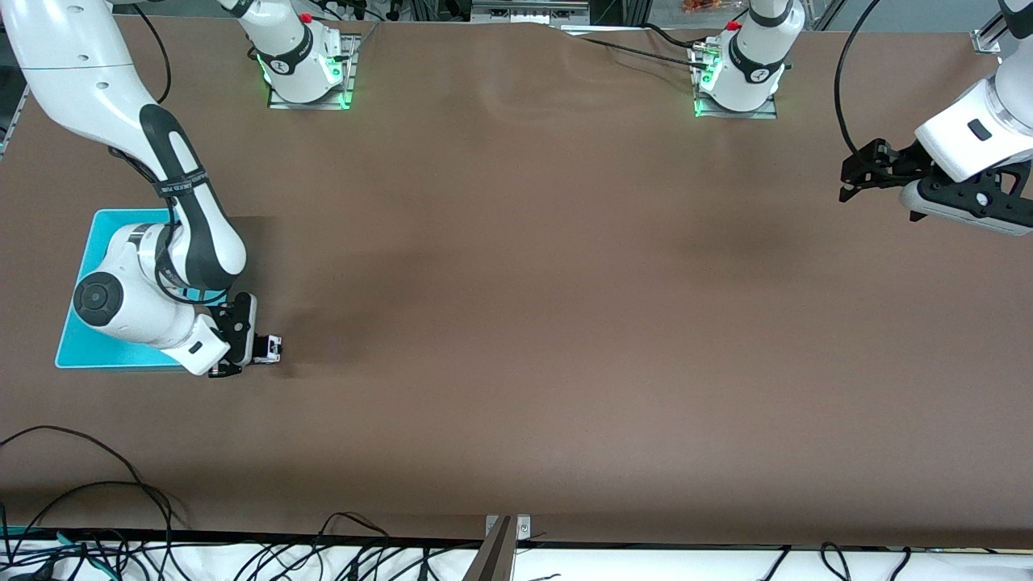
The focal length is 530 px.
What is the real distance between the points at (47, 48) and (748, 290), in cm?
117.2
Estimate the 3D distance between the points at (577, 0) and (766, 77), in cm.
126.9
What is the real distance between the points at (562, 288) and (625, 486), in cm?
40.4
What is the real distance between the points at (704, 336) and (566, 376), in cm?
29.6
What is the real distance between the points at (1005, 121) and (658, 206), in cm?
71.4
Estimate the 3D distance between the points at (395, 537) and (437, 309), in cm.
43.8
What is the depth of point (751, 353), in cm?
106.0
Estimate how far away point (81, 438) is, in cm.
100.8
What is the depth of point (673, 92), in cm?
125.7
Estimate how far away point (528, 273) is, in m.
1.117
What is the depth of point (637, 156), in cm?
120.3
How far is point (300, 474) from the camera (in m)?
0.982
